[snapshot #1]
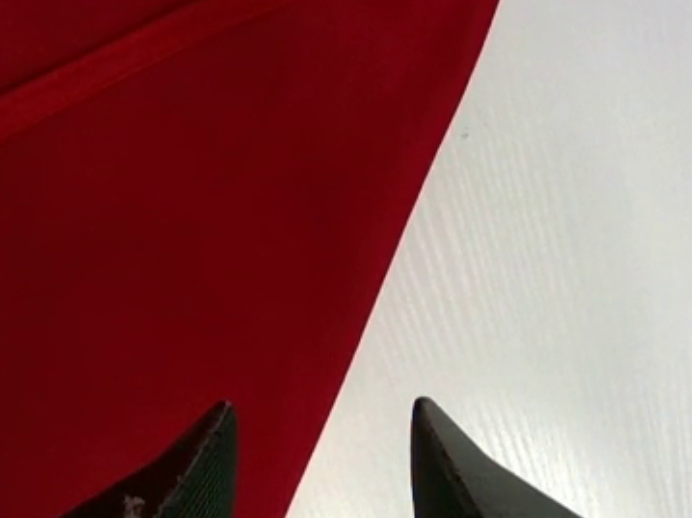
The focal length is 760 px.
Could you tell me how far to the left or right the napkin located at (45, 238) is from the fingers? Roughly 2.5 inches to the left.
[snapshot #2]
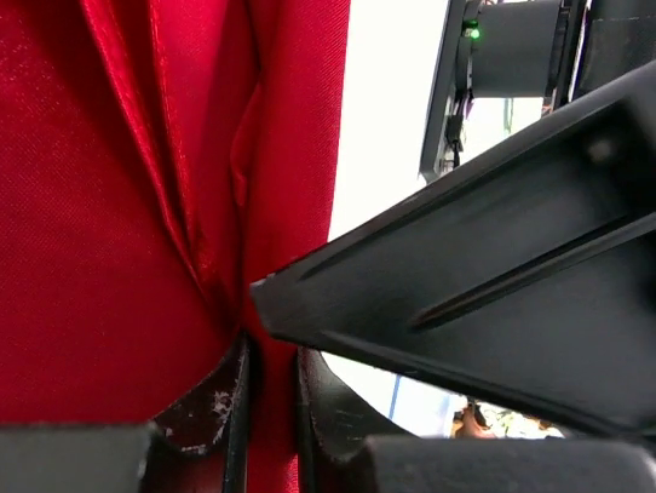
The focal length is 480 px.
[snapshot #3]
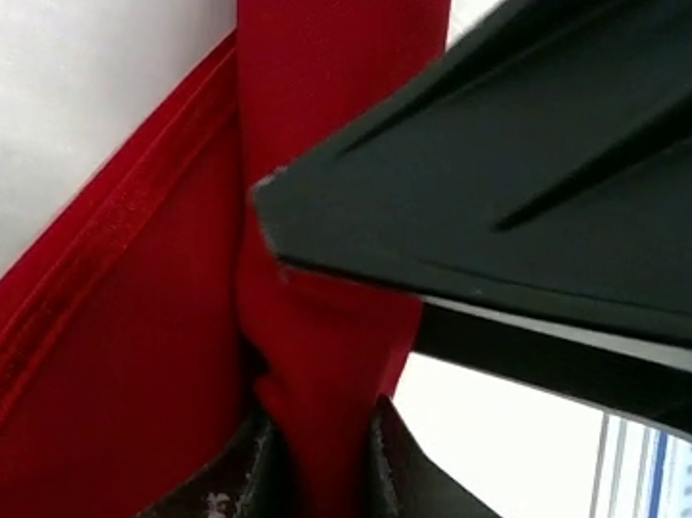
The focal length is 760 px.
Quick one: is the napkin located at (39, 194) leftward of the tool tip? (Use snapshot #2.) Yep
